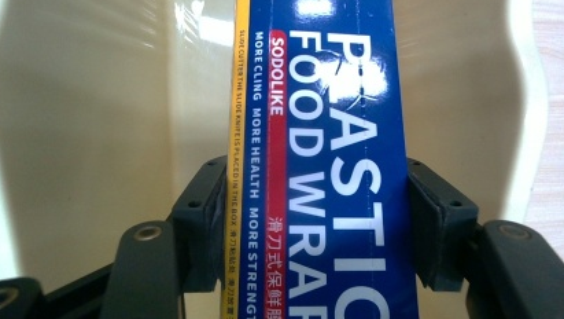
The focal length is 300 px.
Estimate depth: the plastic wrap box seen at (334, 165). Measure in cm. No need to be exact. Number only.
9
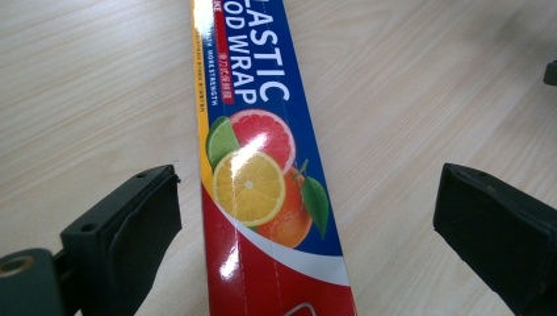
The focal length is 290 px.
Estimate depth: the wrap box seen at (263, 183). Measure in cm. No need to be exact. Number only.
12
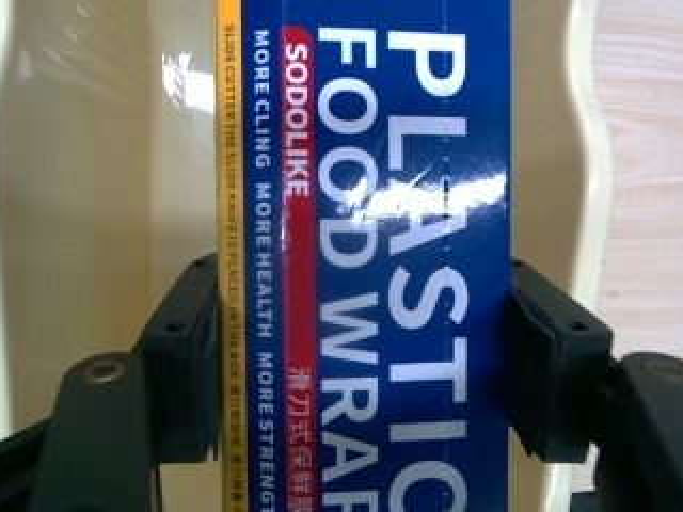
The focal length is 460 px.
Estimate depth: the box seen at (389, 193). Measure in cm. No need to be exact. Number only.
8
